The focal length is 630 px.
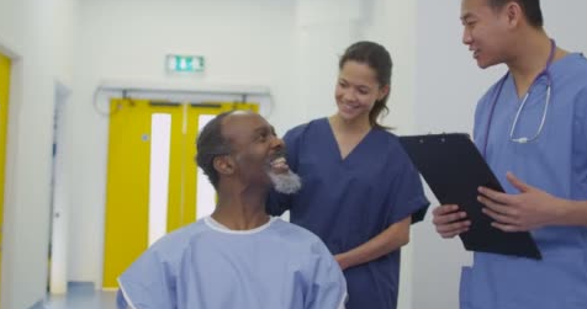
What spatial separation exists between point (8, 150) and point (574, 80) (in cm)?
382

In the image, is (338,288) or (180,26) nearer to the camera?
(338,288)

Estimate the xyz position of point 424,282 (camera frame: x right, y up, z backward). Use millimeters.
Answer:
(465, -454, -2251)

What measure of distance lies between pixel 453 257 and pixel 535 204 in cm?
122

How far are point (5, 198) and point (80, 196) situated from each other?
6.41ft

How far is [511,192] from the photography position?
1.19 m

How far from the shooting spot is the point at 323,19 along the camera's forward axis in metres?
5.66

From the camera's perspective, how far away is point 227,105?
6.29 m

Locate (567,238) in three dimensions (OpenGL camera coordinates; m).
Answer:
(0.48, -0.15, -1.11)

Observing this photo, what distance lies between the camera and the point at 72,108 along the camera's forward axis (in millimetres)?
5966

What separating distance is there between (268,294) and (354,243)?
1.16ft

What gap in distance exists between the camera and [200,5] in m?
6.22

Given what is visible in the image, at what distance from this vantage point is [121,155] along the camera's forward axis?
613 cm

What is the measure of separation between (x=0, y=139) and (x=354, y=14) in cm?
306

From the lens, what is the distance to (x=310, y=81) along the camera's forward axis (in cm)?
564

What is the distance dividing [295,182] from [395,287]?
1.29 feet

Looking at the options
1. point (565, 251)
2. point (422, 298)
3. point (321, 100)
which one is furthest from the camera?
point (321, 100)

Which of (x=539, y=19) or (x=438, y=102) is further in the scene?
(x=438, y=102)

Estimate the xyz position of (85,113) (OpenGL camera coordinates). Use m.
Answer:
(-2.00, 0.39, -6.05)

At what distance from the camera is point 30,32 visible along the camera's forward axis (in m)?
4.34

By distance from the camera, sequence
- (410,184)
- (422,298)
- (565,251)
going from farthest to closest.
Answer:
(422,298)
(410,184)
(565,251)

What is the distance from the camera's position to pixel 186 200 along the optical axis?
6194mm

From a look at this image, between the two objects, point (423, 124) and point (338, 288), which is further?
point (423, 124)
